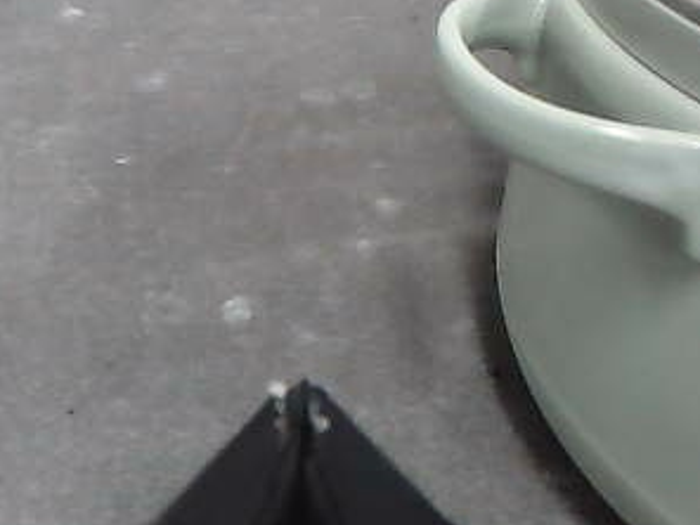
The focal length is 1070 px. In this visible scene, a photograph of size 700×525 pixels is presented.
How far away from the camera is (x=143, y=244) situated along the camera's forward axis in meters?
0.351

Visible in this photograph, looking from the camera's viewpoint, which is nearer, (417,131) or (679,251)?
(679,251)

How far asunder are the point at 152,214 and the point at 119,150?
45 mm

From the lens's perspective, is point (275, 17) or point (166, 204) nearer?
point (166, 204)

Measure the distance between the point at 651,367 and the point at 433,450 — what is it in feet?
0.276

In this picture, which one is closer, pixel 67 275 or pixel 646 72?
pixel 646 72

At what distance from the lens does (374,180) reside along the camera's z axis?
386 mm

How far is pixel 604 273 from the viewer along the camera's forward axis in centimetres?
22.3

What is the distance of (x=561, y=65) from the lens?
220mm

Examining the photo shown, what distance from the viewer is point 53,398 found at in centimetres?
29.3

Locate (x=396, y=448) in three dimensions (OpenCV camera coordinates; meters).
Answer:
(0.012, 0.049, 0.285)

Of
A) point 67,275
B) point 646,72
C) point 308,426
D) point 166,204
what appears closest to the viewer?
point 308,426

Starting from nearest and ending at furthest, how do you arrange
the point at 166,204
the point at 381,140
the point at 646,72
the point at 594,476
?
1. the point at 646,72
2. the point at 594,476
3. the point at 166,204
4. the point at 381,140

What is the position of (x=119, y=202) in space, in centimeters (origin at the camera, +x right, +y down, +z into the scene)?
(-8.0, -2.1, 36.9)

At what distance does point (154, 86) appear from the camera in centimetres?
43.9

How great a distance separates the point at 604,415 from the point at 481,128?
0.076 m

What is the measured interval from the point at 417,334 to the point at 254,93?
6.23 inches

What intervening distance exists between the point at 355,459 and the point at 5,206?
284mm

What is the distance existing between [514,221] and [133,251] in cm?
13.4

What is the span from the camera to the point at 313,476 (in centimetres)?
10.7

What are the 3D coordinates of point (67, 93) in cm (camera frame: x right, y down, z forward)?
(-11.5, -6.9, 43.1)

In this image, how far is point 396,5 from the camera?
510mm

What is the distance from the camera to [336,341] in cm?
31.6
